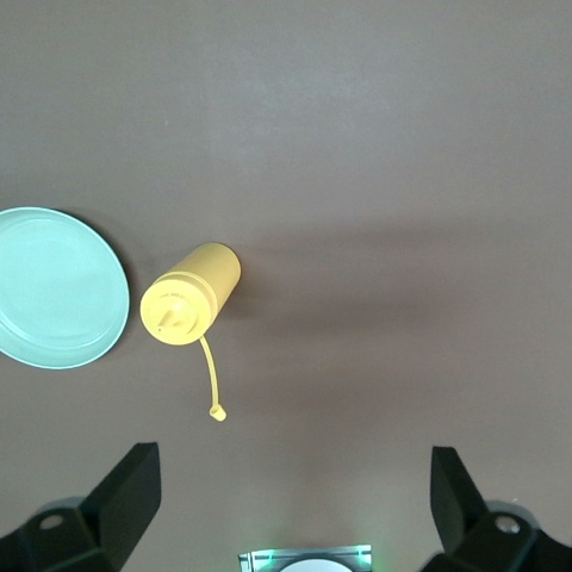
In the left-right direction, how far is the yellow squeeze bottle at (x=180, y=306) from the fingers?
a. 0.115 meters left
b. 0.115 meters right
a
Need the vertical delta between the gripper's pointing axis and the yellow squeeze bottle at (x=180, y=306) in gripper coordinates. Answer in meters.
0.017 meters up
What's the along-axis gap between the gripper tips and the yellow squeeze bottle at (x=180, y=306)?
a. 0.236 meters
b. 0.343 meters
a
